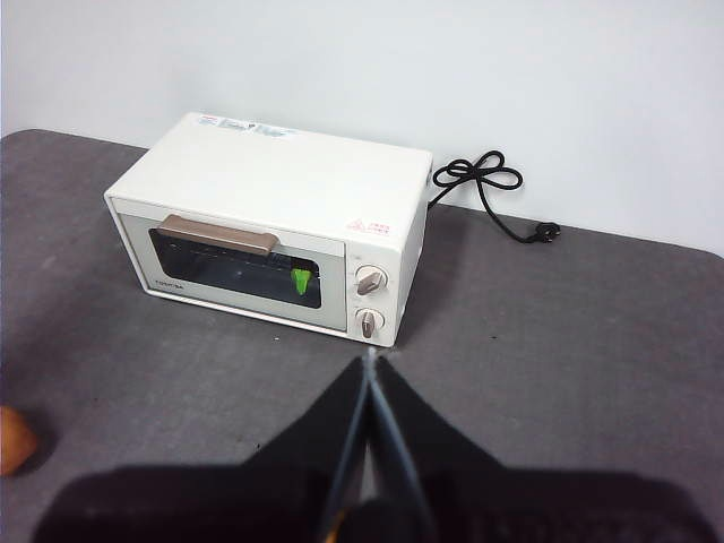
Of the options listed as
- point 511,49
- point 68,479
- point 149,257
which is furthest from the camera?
point 511,49

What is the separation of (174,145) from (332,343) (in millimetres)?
340

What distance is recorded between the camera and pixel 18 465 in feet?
1.80

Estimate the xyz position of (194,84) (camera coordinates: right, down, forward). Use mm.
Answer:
(-318, -333, 919)

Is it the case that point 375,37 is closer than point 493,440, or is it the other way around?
point 493,440

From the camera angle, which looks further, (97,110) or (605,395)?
(97,110)

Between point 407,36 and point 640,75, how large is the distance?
1.107ft

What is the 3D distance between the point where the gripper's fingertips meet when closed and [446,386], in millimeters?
568

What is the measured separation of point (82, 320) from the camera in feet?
2.34

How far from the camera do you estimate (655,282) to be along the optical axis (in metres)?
0.83

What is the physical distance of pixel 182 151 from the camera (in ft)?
2.21

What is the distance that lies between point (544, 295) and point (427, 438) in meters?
0.76

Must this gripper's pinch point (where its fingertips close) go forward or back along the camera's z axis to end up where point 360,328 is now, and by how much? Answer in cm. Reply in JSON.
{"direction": "forward", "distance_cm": 53.4}

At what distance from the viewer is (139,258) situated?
67.2cm

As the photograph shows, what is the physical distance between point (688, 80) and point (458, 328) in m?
0.47

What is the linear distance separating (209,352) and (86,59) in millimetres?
637

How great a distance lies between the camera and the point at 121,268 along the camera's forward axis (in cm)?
78.8

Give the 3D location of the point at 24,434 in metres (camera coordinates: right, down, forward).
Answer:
(-0.377, 0.180, 0.554)

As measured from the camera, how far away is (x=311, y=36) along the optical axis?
2.644ft

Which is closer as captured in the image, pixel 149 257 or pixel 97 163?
pixel 149 257

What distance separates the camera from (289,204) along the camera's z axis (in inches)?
23.55

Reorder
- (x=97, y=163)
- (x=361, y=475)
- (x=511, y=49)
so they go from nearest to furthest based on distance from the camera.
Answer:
(x=361, y=475), (x=511, y=49), (x=97, y=163)

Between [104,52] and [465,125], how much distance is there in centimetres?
65.8

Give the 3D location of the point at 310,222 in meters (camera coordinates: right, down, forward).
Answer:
(-0.068, -0.053, 0.575)

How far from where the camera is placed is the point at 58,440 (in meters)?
0.59

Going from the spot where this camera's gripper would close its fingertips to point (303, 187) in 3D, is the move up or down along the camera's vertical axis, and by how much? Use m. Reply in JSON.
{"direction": "up", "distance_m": 0.131}

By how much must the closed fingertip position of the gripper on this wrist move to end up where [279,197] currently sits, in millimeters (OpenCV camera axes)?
(-110, -116, 484)
